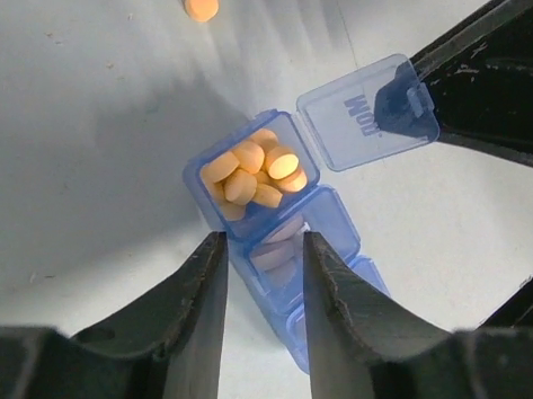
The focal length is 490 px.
| the translucent blue pill box @ x=369, y=112 sideways distance from gripper | 3.1 cm right. |
| forward end effector travel left to the translucent blue pill box @ x=369, y=112 | 3.0 cm. |
